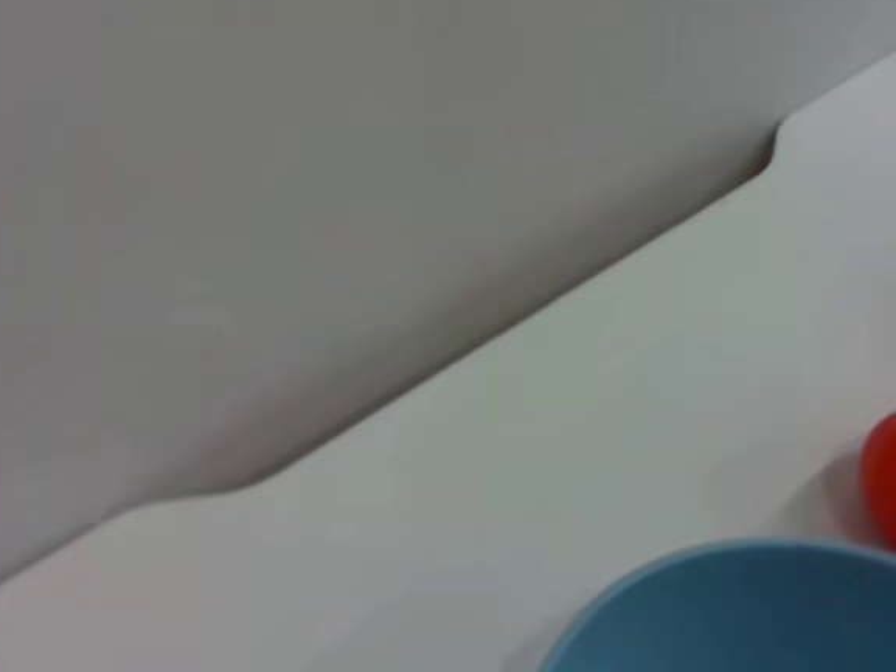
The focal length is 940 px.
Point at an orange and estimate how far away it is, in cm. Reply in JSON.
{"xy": [884, 480], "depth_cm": 33.0}
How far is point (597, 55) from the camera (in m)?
0.403
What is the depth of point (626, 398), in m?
0.390
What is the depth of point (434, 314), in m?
0.430
